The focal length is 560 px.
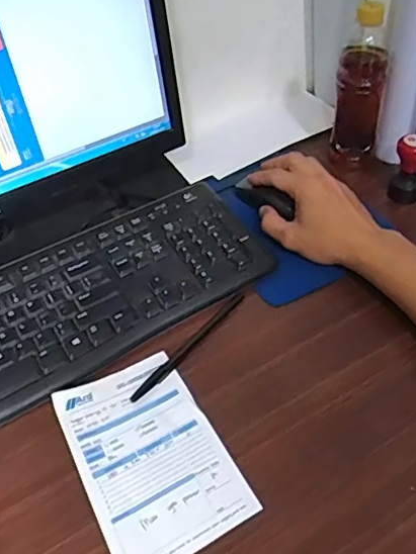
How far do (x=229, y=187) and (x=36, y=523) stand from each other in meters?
0.404

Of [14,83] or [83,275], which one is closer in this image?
[14,83]

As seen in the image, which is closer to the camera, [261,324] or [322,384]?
[322,384]

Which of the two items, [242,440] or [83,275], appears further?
[83,275]

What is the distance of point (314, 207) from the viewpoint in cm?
56.0

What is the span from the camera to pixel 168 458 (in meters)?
0.449

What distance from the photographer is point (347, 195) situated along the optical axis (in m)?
0.571

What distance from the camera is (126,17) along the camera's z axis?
0.526 m

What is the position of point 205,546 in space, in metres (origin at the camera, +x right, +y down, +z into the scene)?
(-0.001, 0.185, 0.406)

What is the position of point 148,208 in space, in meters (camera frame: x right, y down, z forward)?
(-0.065, -0.075, 0.610)

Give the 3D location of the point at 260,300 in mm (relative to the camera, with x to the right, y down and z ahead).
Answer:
(52, 22, 554)

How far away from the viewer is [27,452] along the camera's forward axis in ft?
1.494

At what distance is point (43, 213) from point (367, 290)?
14.44 inches

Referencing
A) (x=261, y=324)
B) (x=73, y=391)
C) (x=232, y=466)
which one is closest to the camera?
(x=232, y=466)

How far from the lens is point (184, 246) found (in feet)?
1.902

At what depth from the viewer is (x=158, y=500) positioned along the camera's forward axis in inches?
16.76

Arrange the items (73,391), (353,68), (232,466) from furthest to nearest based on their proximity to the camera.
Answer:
(353,68), (73,391), (232,466)

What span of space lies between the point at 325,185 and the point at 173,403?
10.20 inches

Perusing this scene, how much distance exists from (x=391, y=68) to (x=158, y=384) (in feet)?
1.413

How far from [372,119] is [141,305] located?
35.0cm

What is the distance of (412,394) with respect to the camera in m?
0.470

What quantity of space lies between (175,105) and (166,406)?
0.304m

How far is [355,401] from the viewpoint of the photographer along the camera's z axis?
1.540ft
